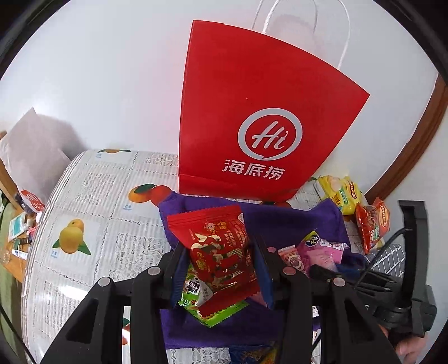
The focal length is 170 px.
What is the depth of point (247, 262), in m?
0.106
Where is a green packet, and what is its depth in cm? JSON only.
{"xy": [193, 296], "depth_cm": 15.3}
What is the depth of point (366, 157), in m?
0.373
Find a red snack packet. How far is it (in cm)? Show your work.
Location: (213, 234)
Opposite edges: (192, 264), (248, 243)
Size in pixels = sqrt((248 - 192)^2 + (264 - 243)^2) = 60 px
Real size: about 3.7 cm
Depth = focal length * real size / size in pixels = 170 * 3.7 / 60 = 10.5 cm
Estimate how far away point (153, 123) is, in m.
0.307
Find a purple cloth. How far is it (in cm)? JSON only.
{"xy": [257, 325], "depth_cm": 18.1}
